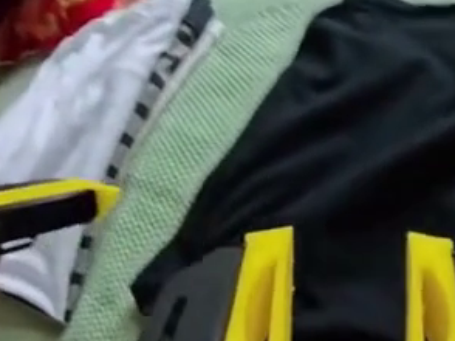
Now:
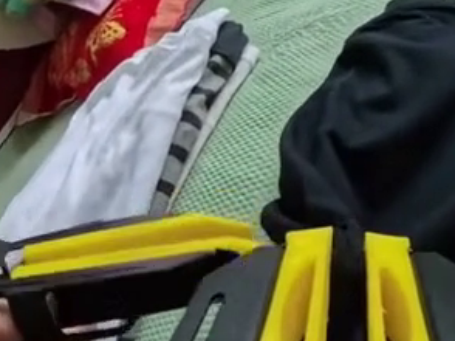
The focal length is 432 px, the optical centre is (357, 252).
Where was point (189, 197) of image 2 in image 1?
[147, 151]
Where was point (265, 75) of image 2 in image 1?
[227, 48]
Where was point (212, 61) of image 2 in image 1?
[181, 30]
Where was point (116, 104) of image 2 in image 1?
[87, 60]
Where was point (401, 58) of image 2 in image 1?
[347, 46]
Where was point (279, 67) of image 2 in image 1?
[240, 43]
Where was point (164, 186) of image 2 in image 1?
[126, 139]
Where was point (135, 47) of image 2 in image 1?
[105, 7]
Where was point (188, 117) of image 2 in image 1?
[154, 78]
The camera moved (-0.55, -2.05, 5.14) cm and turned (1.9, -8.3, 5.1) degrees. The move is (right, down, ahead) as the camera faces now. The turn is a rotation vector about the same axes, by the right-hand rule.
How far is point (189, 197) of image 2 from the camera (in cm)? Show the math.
Match in image 1: (147, 151)
Lens distortion: too large to triangulate
Depth ≈ 38.3 cm
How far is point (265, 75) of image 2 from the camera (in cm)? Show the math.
Match in image 1: (227, 48)
Lens distortion: too large to triangulate
Depth ≈ 42.7 cm
